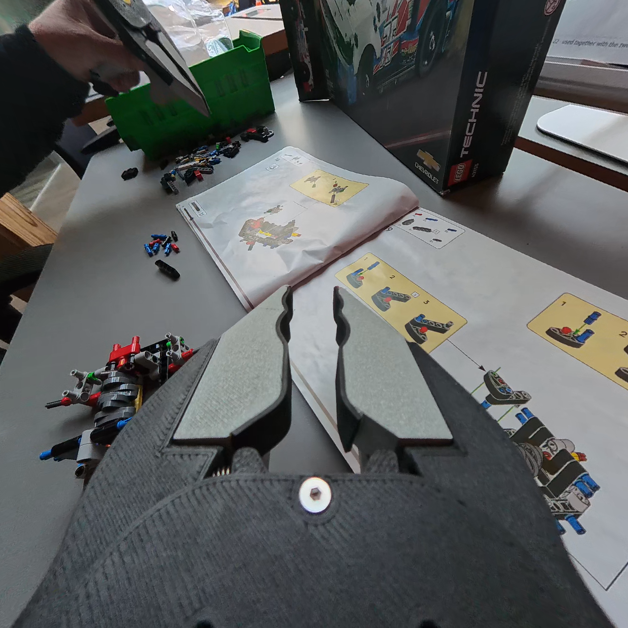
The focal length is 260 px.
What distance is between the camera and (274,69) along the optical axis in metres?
0.661

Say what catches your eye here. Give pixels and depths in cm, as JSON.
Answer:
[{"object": "partly built assembly", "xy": [115, 384], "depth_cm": 18.1}, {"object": "black beam", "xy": [167, 269], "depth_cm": 28.0}, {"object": "grey table", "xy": [102, 305], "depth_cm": 28.4}, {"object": "tall set box", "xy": [425, 85], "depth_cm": 23.3}, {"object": "open instruction booklet", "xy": [305, 217], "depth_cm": 27.9}]

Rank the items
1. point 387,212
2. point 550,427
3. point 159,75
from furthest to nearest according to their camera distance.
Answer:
point 159,75
point 387,212
point 550,427

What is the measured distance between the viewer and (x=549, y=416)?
5.37 inches

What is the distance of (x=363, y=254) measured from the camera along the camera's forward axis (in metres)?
0.233

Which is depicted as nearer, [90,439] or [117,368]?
[90,439]

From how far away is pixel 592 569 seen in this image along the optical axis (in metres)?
0.105

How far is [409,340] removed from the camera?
17.7 centimetres

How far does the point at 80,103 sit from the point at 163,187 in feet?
0.447

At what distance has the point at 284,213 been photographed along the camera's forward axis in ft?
0.974

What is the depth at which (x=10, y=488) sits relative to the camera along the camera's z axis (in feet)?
0.606

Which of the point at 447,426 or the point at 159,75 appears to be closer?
the point at 447,426

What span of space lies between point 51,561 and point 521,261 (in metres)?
0.357

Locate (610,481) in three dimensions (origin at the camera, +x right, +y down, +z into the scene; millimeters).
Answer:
(132, 75, 118)

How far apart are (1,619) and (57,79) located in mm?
530

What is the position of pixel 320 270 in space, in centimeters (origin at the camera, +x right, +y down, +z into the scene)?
(0.6, -3.9, 23.4)

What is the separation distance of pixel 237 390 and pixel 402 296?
156 millimetres

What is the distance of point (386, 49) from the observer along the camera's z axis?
0.273 meters
